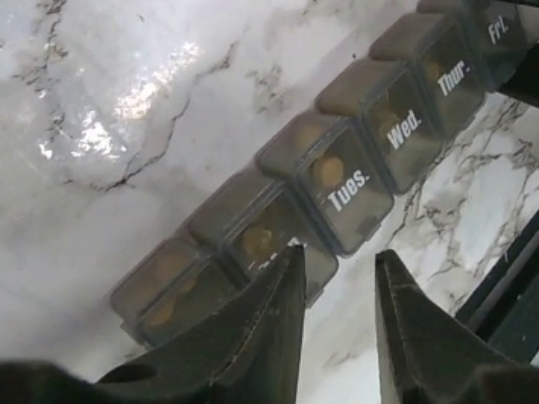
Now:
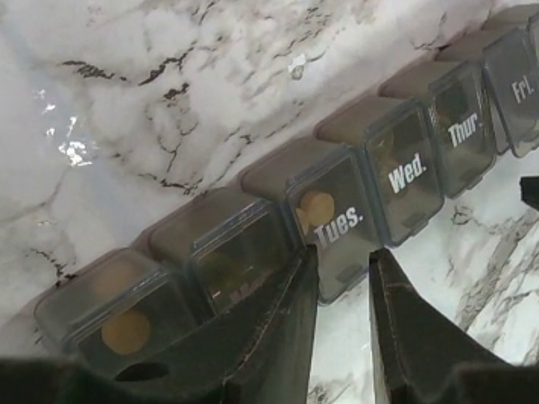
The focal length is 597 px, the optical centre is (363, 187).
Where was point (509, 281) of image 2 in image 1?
[472, 137]
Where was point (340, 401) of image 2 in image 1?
hidden
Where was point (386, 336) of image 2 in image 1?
on the gripper
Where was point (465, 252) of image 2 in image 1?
hidden
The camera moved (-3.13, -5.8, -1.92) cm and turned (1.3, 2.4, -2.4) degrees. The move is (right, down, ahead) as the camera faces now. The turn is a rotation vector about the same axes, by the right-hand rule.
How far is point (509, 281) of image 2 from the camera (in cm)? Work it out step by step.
Match in image 1: (472, 137)
Lens distortion: small
Without the rotation = (472, 137) rotated by (-1.3, -2.4, 2.4) degrees = (448, 155)
Disparity in y = 155 - 281 = -126 px
Pixels from centre = 155 - 187 = -32 px
Depth = (focal length * move down - pixels from centre * move ahead) / disparity = (597 * (-5.8) - (-32) * (-1.92)) / (-126) = (-3462.6 - 61.44) / (-126) = -3524.04 / (-126) = 28.0 cm
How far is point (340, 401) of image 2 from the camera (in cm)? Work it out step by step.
Match in image 1: hidden, so can't triangulate
Depth: about 21.0 cm
